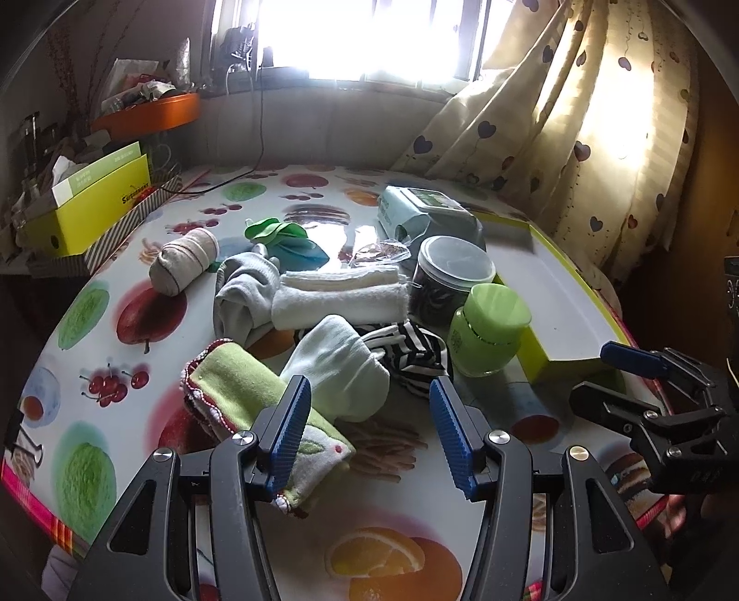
Measured from the camera, the rolled green towel at pixel (236, 374) is 6 inches away.
As far as I can tell, the pale mint glove at pixel (339, 366) is 6 inches from the camera.
From where the picture was taken, the point at (259, 319) is about 8 inches away.
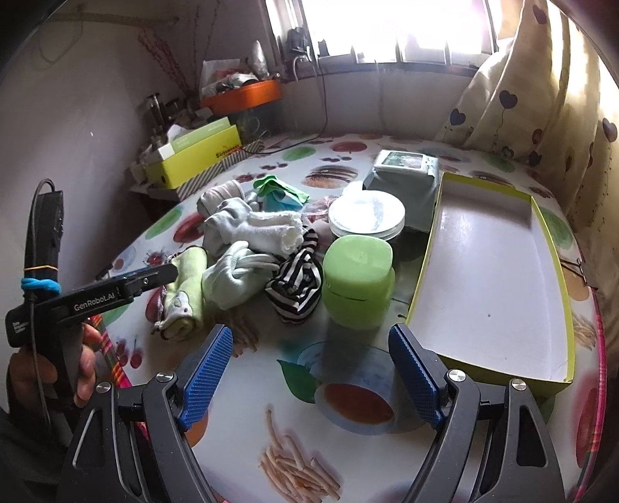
Measured from the camera, the point at (341, 65) is 21 inches away.
As far as I can tell, the yellow tray at pixel (499, 271) is 7 inches from the camera.
From where the picture was taken, the point at (491, 129) is about 15 inches away.
